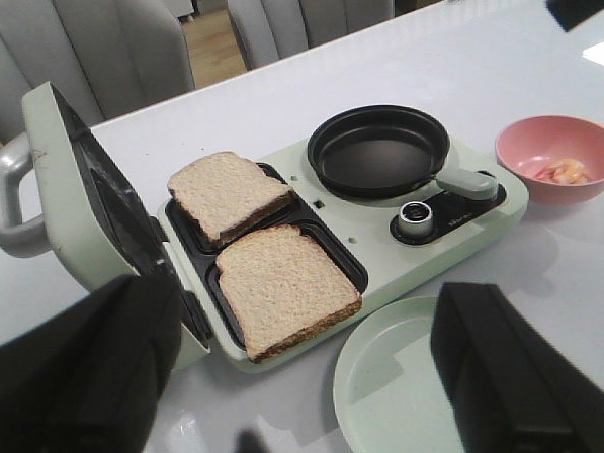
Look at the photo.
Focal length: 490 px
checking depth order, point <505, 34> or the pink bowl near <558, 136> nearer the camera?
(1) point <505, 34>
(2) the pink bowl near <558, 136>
2
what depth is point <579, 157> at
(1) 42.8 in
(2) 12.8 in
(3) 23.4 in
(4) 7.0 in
3
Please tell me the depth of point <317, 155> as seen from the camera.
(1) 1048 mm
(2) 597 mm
2
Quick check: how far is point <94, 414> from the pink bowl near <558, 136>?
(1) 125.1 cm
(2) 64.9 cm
2
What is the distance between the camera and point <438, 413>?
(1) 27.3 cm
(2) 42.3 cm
2
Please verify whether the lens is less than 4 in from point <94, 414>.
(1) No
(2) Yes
2
